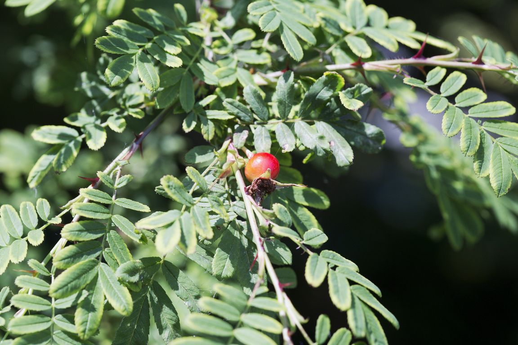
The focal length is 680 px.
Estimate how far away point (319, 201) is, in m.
0.263
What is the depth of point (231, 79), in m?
0.269
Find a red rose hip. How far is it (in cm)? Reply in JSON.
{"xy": [261, 166], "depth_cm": 23.5}
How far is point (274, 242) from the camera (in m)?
0.234
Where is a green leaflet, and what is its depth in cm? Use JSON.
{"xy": [89, 311], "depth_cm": 21.7}
